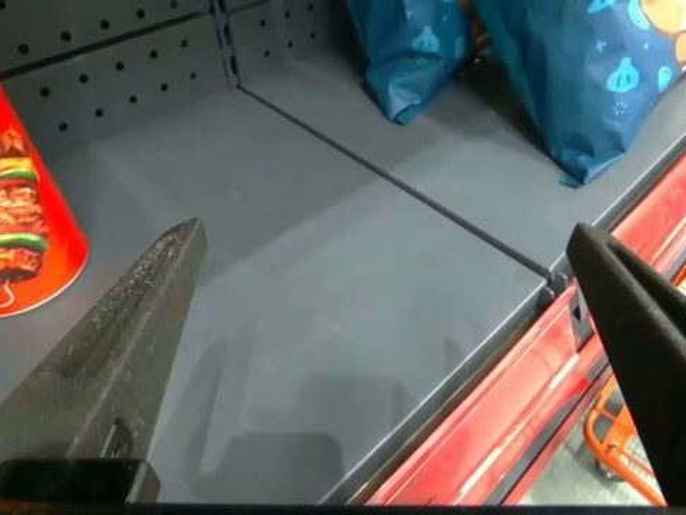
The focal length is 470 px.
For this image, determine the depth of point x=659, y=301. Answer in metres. Estimated at 0.093 metres.
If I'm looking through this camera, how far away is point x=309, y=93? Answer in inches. Roughly 13.9 inches from the viewpoint.
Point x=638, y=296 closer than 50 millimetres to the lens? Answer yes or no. no
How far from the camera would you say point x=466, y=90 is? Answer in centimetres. Roughly 34.4 centimetres from the viewpoint.
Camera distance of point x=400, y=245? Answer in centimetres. About 24.0 centimetres from the camera.
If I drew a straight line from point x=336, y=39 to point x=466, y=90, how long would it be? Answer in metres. Estimated: 0.135 metres.
